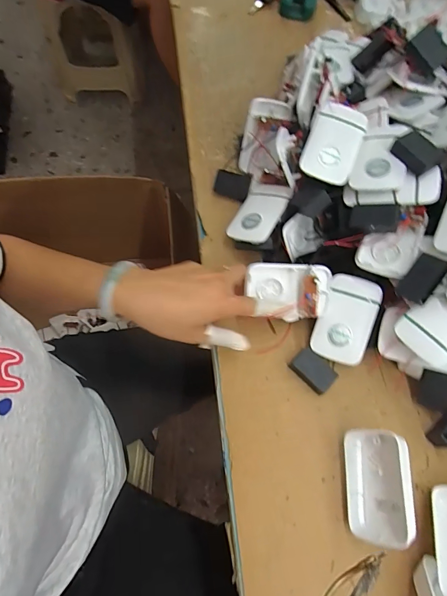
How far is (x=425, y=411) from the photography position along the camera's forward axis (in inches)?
15.91

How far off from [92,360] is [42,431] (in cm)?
29.7

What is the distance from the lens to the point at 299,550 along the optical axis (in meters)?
0.340

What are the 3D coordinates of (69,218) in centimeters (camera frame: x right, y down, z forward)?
(-43.3, -22.4, 100.6)

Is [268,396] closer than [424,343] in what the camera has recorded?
No

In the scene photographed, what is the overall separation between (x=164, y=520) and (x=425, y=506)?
0.356 metres

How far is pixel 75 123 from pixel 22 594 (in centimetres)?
166.4

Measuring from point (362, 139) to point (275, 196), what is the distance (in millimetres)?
119

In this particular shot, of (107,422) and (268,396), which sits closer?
(268,396)

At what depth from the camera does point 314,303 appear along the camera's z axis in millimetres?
395

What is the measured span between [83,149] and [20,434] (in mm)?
1509

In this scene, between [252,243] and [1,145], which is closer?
[252,243]

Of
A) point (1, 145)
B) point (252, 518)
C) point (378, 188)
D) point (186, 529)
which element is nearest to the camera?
point (252, 518)

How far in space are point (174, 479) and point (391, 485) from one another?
2.719 ft

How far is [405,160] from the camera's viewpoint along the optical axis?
1.313ft

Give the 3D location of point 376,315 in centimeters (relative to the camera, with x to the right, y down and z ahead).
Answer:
(17.3, 2.0, 40.3)

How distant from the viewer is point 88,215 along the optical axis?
3.303ft

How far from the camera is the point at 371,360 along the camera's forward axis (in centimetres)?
41.3

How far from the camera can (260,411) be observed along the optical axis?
1.301 ft

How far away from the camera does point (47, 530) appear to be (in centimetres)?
27.7

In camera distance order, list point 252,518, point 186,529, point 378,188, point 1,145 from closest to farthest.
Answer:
point 252,518 < point 378,188 < point 186,529 < point 1,145

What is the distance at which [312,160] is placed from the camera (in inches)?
16.26

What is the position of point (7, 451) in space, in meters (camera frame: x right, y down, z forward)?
(-0.144, 0.102, 0.239)
